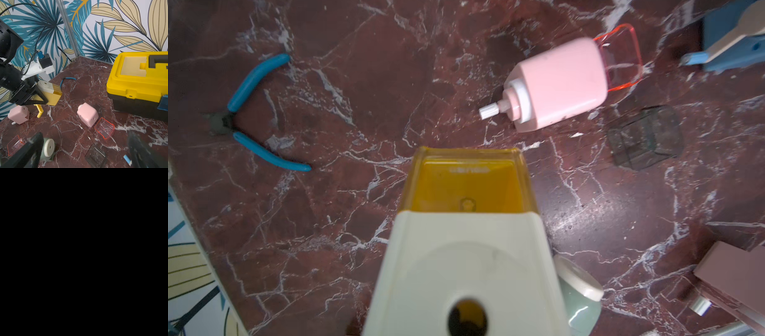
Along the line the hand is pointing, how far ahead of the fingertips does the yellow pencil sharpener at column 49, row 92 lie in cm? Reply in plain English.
About 20.5 cm, forward only.
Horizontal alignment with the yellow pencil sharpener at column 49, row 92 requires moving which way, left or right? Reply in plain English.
Left, I think.
